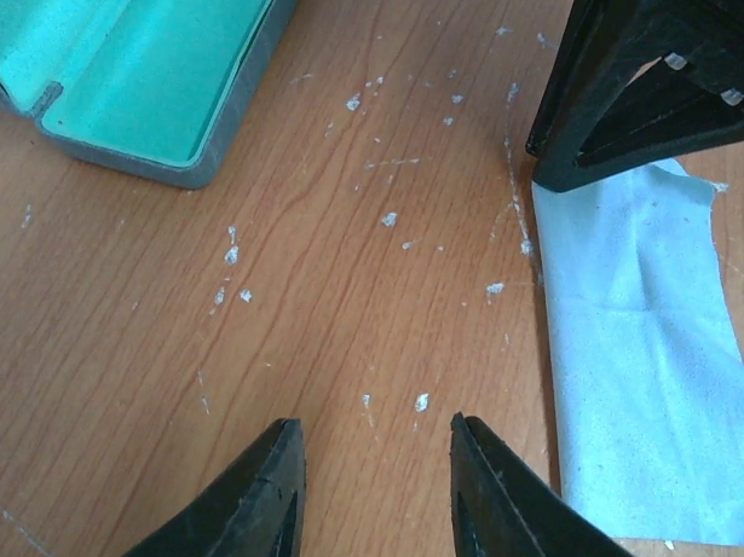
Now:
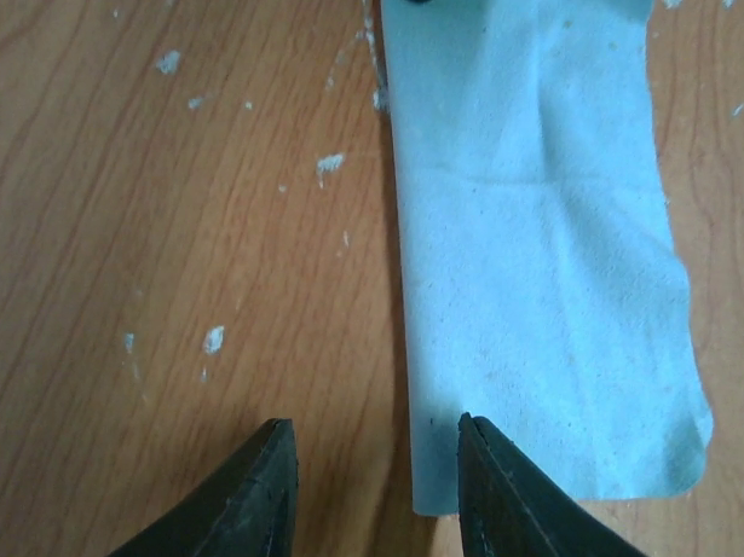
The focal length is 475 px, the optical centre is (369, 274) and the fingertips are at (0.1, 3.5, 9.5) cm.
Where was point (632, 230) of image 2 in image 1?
[711, 346]
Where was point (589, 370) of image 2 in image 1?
[687, 445]
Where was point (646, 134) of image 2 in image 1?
[715, 281]
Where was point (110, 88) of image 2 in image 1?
[353, 234]
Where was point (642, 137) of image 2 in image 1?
[713, 282]
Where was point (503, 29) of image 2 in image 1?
[611, 207]
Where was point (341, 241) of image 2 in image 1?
[504, 340]
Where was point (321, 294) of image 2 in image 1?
[491, 375]
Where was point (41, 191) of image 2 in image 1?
[311, 298]
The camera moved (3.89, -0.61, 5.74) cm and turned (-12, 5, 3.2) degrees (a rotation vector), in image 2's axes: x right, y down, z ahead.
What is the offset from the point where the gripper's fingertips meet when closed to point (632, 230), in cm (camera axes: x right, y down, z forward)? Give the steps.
In image 1: (711, 346)
Lens distortion: small, but the point shifts too little to triangulate reliably
Depth by eye ≈ 11.5 cm
Right of the camera = (x − centre x) × depth / focal length = (632 − 369) × 11.5 / 475 = 6.4 cm
Down from the camera = (y − centre y) × depth / focal length = (230 − 274) × 11.5 / 475 = -1.1 cm
Offset = (right, down, depth) − fingertips = (6.4, -1.1, 11.5) − (0.1, 3.5, 9.5) = (6.3, -4.6, 2.0) cm
Between the fingers? no
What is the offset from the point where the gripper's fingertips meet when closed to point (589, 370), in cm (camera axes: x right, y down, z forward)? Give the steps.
In image 1: (687, 445)
Lens distortion: small
Corrected for the turn = (687, 445) rotated by (12, -5, -3.2) degrees = (623, 318)
Disparity in y = 318 − 370 = -52 px
Pixels from centre = 318 − 274 = 44 px
Depth = (focal length × move down − pixels from centre × move ahead) / disparity = (475 × (-0.61) − 44 × 5.74) / (-52) = (-289.75 − 252.56) / (-52) = -542.31 / (-52) = 10.4 cm
Right of the camera = (x − centre x) × depth / focal length = (589 − 369) × 10.4 / 475 = 4.8 cm
Down from the camera = (y − centre y) × depth / focal length = (370 − 274) × 10.4 / 475 = 2.1 cm
Offset = (right, down, depth) − fingertips = (4.8, 2.1, 10.4) − (0.1, 3.5, 9.5) = (4.7, -1.4, 0.9) cm
Between the fingers? maybe
